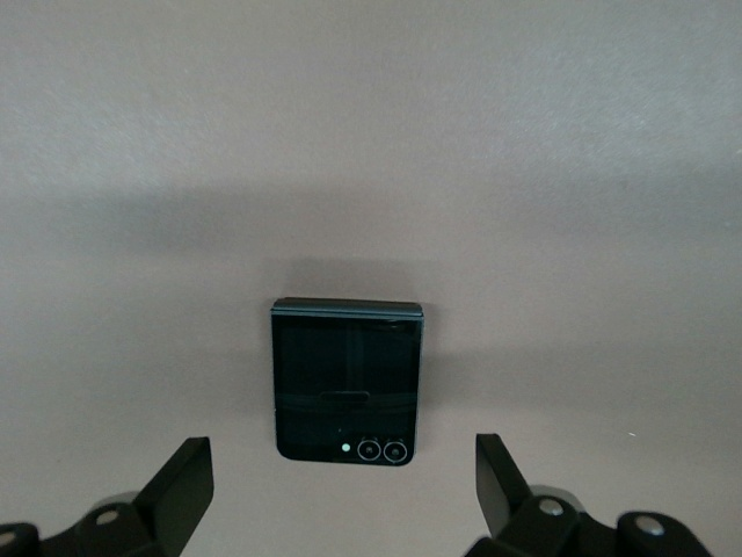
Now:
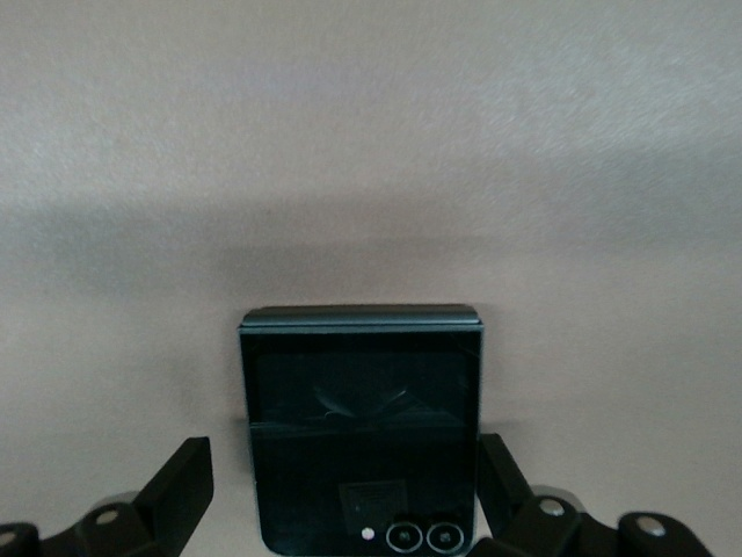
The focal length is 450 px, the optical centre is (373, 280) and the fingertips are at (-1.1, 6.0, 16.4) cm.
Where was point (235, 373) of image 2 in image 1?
[261, 331]
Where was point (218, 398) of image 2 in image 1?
[245, 343]
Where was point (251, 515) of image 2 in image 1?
[270, 433]
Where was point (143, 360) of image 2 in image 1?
[186, 313]
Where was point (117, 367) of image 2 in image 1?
[165, 318]
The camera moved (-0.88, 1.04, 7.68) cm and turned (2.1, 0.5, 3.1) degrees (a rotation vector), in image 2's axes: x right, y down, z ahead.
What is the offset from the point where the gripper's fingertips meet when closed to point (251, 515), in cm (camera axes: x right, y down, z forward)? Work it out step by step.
In image 1: (270, 433)
Lens distortion: small
Without the rotation = (270, 433) rotated by (-2.1, -0.5, -3.1) degrees = (273, 458)
Shift in y = 458 - 515 = -57 px
Pixels from centre = 458 - 280 = 178 px
Depth = (focal length · move down - pixels from centre · move ahead) / shift = (450 · 1.04 - 178 · 7.68) / (-57) = (468 - 1367.04) / (-57) = -899.04 / (-57) = 15.8 cm
Right of the camera = (x - centre x) · depth / focal length = (251 - 373) · 15.8 / 450 = -4.3 cm
Down from the camera = (y - centre y) · depth / focal length = (515 - 280) · 15.8 / 450 = 8.3 cm
Offset = (right, down, depth) - fingertips = (-4.3, 8.3, 15.8) - (-1.1, 6.0, 16.4) = (-3.2, 2.3, -0.6) cm
Would closing now pinch that exact spot? no
